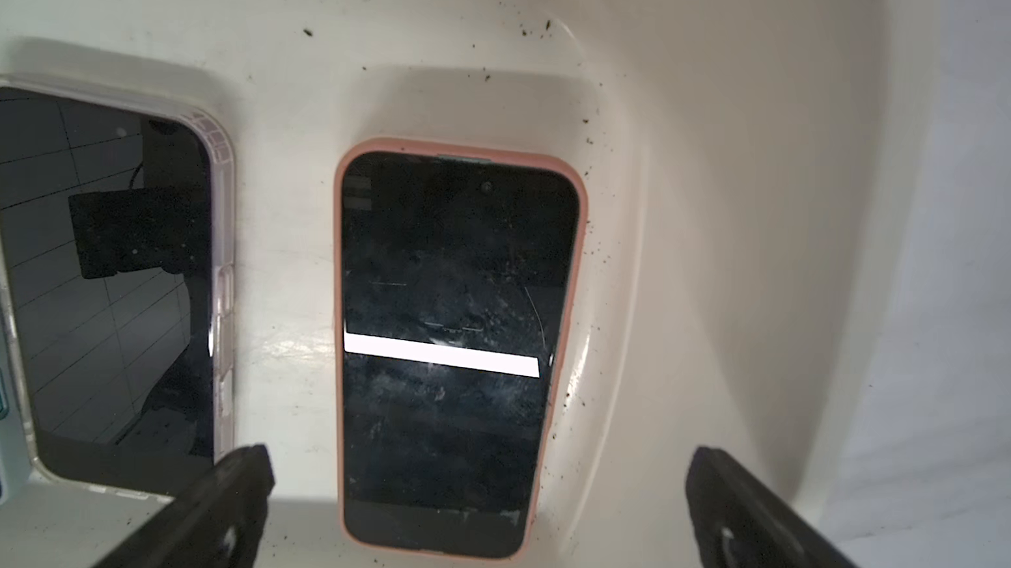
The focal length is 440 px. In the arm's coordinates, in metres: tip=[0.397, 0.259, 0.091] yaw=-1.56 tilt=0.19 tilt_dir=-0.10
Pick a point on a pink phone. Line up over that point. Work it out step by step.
Pink phone: pixel (453, 352)
Where the gripper would land: (480, 341)
Error right in the image ≈ -0.009 m
Error up in the image ≈ -0.005 m
Image right, in the arm's axes = (cos(yaw), sin(yaw)) = (cos(-1.56), sin(-1.56)) = (0.011, -1.000)
Image up, in the arm's axes = (-sin(yaw), cos(yaw)) = (1.000, 0.011)
Move = error right * image right + error up * image up = -0.009 * (0.011, -1.000) + (-0.005) * (1.000, 0.011) = (-0.005, 0.009) m
Goal = tip + move = (0.397, 0.259) + (-0.005, 0.009) = (0.392, 0.268) m
Distance to move = sqrt((-0.005)^2 + 0.009^2) = 0.010 m
Lined up before moving (within 0.02 m)? 0.010 < 0.02, so yes
